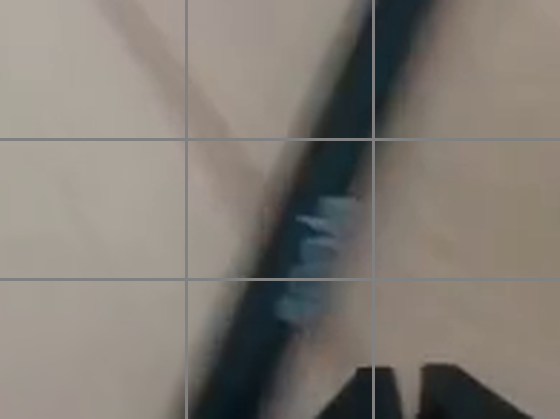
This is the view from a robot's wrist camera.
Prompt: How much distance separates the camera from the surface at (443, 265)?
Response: 11 cm

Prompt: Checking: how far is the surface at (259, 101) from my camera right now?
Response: 13 cm

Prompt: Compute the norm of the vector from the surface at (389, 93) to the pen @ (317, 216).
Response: 2 cm

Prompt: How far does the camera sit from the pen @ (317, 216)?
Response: 12 cm

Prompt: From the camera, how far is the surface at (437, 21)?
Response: 13 cm

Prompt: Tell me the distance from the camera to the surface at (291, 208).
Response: 12 cm

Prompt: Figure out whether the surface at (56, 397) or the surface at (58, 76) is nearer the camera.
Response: the surface at (56, 397)

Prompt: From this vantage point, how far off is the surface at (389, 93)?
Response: 12 cm

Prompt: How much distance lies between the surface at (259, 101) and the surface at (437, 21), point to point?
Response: 3 cm

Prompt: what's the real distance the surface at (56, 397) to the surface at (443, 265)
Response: 5 cm

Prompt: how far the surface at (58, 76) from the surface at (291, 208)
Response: 4 cm

